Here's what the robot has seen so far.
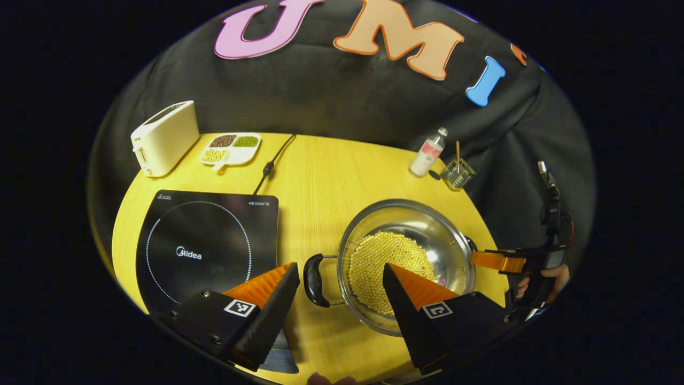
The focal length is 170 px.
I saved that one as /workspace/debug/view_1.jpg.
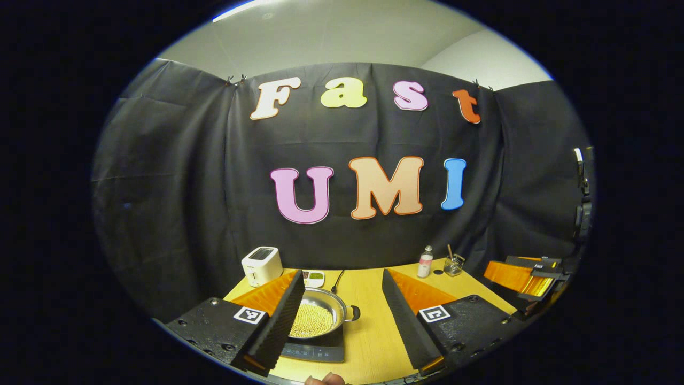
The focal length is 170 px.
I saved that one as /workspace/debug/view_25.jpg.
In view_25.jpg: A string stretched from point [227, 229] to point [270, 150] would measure 0.531 m.
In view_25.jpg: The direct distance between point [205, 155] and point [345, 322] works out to 1.050 m.
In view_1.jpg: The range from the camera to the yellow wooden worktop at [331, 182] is 0.389 m.
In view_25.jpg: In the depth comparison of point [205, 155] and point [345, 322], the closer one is point [345, 322].
